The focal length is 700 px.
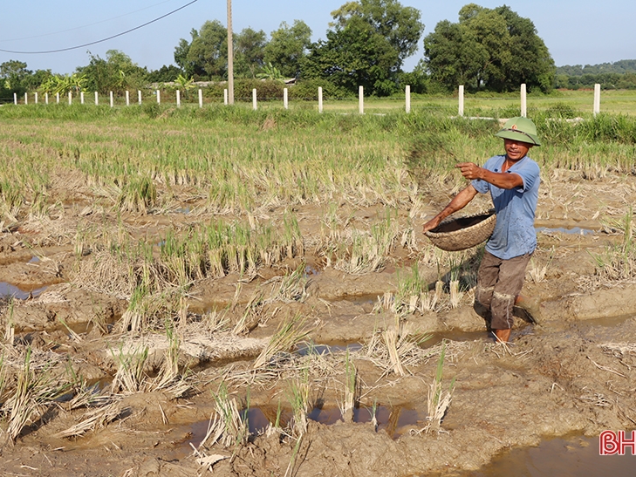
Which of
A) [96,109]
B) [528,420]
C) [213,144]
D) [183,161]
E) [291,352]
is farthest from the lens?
[96,109]

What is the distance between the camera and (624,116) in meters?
12.7

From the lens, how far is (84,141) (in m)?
14.9

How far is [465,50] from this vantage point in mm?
50530

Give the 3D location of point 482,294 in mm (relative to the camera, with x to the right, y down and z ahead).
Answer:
(1082, 368, 4637)

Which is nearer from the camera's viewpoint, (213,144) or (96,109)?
(213,144)

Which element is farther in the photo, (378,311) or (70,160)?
(70,160)

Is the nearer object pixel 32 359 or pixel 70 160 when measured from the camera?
pixel 32 359

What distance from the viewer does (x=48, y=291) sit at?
526cm

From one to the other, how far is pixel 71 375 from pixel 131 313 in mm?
834

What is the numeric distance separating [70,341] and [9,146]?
11237 mm

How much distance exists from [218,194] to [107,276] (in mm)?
2990

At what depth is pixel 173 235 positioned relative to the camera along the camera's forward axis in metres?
5.98

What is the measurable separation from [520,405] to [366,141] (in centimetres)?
1059

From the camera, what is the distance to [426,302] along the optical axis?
4963 millimetres

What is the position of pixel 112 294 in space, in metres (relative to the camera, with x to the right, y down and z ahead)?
(-1.55, 0.42, 5.31)

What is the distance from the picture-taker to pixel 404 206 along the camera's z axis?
836cm

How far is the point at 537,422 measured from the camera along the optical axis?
3.42 metres

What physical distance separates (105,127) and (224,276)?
1563cm

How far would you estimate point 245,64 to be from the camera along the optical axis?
70398 millimetres

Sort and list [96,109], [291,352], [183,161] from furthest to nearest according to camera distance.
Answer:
[96,109]
[183,161]
[291,352]

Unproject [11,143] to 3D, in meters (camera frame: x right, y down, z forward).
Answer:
(-6.48, -2.01, 14.92)

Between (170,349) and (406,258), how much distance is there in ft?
10.4
